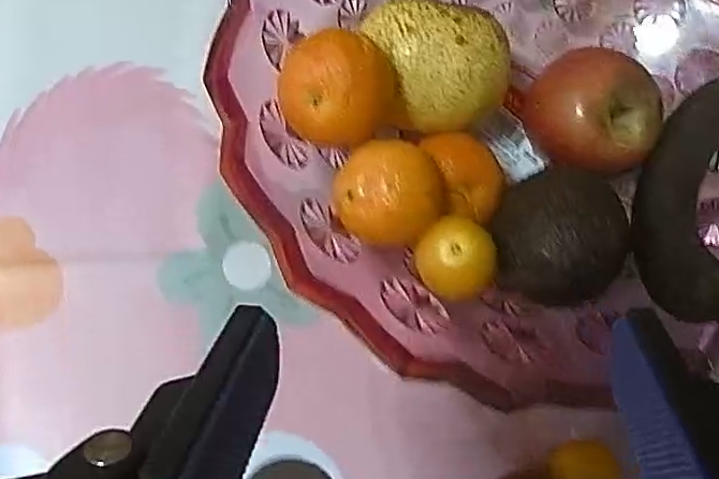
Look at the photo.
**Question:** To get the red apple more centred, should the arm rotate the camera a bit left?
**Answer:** no

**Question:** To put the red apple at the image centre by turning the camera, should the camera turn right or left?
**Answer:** right

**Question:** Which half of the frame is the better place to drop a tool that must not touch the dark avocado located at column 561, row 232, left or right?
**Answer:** left

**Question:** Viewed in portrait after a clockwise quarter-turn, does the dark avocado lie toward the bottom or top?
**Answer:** bottom

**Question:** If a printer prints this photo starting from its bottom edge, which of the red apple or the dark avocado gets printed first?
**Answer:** the dark avocado

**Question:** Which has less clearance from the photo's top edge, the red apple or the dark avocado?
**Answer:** the red apple

